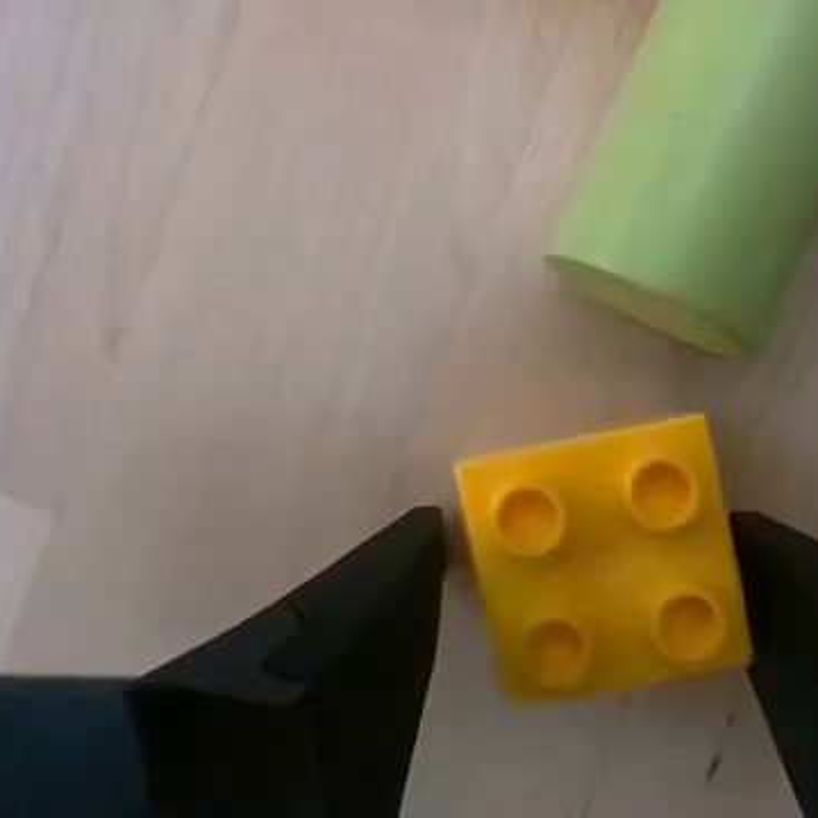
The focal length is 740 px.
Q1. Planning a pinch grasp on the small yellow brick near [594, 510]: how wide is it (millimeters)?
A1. 30 millimeters

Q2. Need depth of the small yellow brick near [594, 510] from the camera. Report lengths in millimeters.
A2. 88 millimeters

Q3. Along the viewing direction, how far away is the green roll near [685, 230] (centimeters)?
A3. 8.3 centimeters

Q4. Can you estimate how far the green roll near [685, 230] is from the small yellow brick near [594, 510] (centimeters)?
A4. 3.4 centimeters

